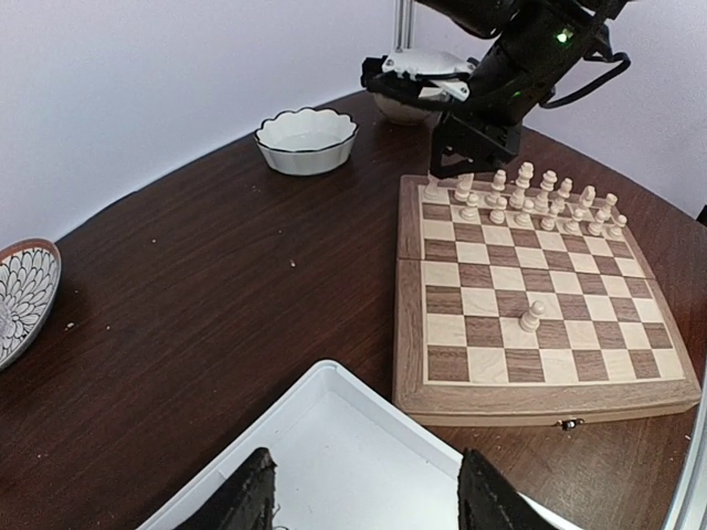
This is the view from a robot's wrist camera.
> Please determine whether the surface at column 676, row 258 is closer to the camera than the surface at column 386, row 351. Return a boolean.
false
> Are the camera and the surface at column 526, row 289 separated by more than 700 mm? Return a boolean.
false
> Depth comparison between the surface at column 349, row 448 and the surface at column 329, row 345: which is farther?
the surface at column 329, row 345
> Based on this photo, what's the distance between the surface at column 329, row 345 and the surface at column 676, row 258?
464 mm
